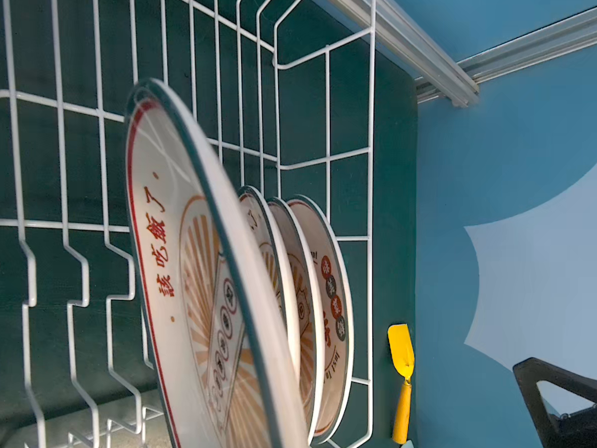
Measure the yellow spatula seen at column 405, row 368 to the spot at column 171, row 309, straight line. Tell me briefly.
Around 51.4 cm.
What's the depth of the spot at column 164, row 348 in this frame? Tell me briefly.
It's 18.5 cm away.
The spot at column 94, row 225 is how far from the round cream plate seen at column 193, row 279? Tell me briefly.
Straight line: 14.9 cm.
Is the yellow spatula seen at column 405, row 368 nearer the camera than the round cream plate seen at column 193, row 279, or is it the reverse? Tell me briefly.
The round cream plate is closer to the camera.
How far does the spot at column 94, row 225 lie from the point of view of this shot? Tell me briefly.
Its depth is about 26.7 cm.
